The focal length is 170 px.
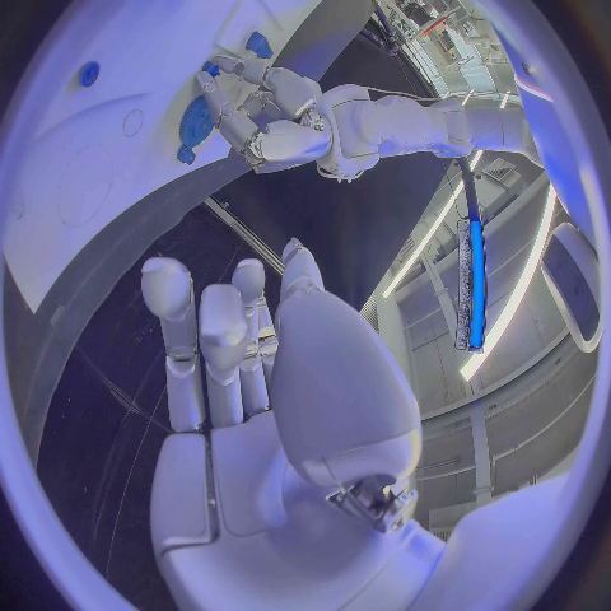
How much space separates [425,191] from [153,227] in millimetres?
1219

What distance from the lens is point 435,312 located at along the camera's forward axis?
7.224ft

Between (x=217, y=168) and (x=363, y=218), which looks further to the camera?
(x=363, y=218)

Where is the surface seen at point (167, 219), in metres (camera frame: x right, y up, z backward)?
(-0.244, 0.126, -0.248)

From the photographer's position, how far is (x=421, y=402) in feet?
6.248

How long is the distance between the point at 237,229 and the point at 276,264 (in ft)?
1.044

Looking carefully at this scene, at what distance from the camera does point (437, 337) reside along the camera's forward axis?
2.067 m

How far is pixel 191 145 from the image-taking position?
0.166m

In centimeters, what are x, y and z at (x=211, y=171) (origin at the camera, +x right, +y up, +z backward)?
(-19.1, 23.4, -30.5)

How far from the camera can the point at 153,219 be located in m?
0.207

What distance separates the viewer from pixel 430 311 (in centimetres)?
228.2

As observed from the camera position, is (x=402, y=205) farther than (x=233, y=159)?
Yes

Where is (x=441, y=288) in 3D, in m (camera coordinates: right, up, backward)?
(2.108, 0.197, -2.050)

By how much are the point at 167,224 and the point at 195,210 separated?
79.7cm

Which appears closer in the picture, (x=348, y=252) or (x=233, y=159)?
(x=233, y=159)

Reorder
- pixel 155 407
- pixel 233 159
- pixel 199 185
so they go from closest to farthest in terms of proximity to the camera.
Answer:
pixel 199 185
pixel 233 159
pixel 155 407

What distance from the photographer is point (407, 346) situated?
7.689 ft

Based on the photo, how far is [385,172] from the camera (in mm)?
769

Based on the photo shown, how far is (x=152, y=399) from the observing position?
48.4 cm

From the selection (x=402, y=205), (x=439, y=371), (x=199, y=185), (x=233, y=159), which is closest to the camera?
(x=199, y=185)

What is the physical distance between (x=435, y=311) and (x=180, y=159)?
10.085 feet

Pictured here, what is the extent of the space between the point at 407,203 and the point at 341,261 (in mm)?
512

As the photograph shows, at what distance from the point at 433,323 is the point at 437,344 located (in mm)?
283
